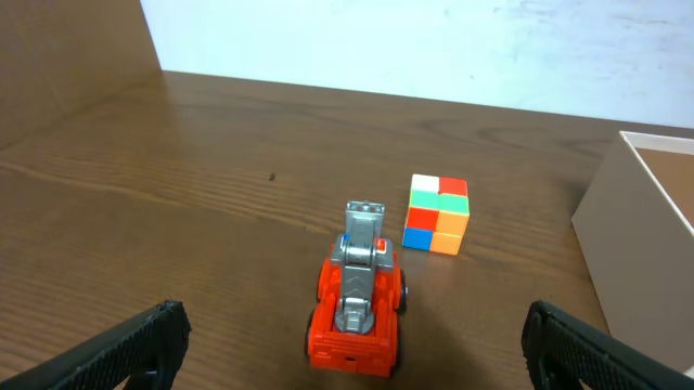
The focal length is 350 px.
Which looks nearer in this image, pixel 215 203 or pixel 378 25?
pixel 215 203

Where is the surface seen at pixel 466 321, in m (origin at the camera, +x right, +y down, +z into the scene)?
(0.088, 0.095, 0.265)

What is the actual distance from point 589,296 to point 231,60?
640mm

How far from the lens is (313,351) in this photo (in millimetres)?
220

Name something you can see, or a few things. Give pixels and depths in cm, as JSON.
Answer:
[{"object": "colour cube", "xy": [436, 215], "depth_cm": 29.4}, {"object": "red toy truck", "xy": [358, 303], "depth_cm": 21.1}]

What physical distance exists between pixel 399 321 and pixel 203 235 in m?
0.20

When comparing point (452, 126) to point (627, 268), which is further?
point (452, 126)

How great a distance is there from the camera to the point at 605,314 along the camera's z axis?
0.27 meters

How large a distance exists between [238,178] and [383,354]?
0.902 feet

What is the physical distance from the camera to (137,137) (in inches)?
19.03

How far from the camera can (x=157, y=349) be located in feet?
0.27

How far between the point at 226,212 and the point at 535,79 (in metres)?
0.48

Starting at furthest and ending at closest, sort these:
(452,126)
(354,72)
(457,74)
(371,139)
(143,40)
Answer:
(143,40)
(354,72)
(457,74)
(452,126)
(371,139)

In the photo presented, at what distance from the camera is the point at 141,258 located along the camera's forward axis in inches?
12.25

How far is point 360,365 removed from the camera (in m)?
0.22

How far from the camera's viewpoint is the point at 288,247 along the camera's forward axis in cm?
32.3

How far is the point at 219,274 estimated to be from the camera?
0.30 meters

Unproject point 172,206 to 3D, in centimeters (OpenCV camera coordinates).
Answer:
(-18.6, 1.1, 36.8)
